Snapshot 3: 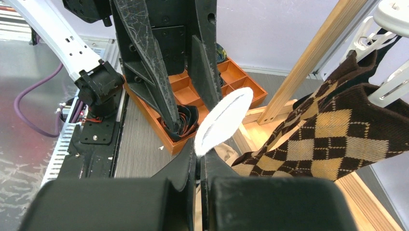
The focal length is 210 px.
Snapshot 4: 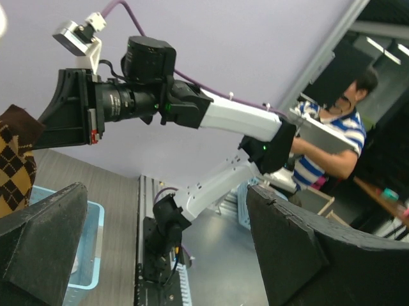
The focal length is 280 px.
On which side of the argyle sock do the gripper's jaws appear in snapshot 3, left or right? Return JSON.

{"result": "left"}

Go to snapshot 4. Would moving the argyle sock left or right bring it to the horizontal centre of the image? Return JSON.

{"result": "right"}

